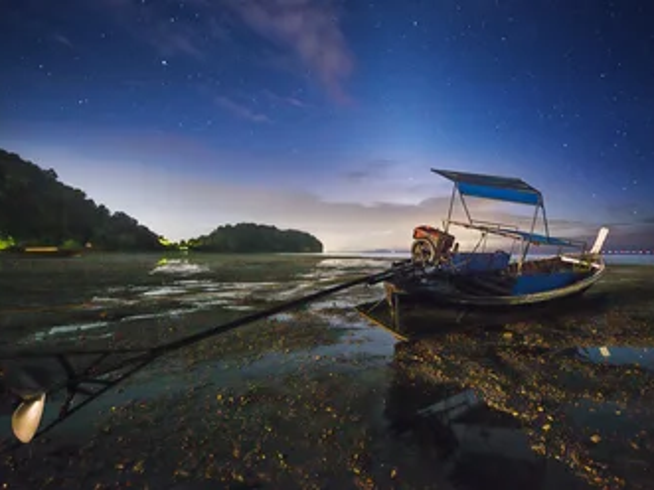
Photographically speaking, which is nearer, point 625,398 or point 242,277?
point 625,398

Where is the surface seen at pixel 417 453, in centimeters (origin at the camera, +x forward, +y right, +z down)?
(460, 119, 259)

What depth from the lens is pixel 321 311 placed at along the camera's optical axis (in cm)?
1661

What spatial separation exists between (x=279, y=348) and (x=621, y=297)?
18.8 m

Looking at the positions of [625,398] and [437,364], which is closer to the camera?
[625,398]

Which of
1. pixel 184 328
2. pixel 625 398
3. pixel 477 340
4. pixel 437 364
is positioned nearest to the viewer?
pixel 625 398

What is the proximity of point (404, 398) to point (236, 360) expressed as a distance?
433 centimetres

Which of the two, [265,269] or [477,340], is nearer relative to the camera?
[477,340]

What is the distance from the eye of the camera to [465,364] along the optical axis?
25.9 feet

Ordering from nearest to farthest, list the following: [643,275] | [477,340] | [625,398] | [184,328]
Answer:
[625,398], [477,340], [184,328], [643,275]

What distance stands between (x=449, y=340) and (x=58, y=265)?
46.5 metres

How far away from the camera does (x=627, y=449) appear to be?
4.01m

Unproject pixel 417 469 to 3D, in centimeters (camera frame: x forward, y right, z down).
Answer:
(426, 110, 258)

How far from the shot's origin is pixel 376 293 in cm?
2263

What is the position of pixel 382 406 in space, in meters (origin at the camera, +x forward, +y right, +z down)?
(6.14, 0.99, 2.60)

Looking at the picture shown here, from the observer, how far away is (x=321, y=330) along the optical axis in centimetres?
1236

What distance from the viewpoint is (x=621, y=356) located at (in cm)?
764

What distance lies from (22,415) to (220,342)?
5861mm

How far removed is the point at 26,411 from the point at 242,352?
16.2ft

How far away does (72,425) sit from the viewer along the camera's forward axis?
639 cm

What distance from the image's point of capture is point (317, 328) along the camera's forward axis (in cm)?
1269

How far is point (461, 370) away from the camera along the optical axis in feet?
24.6

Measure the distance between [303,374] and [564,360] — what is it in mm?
5768
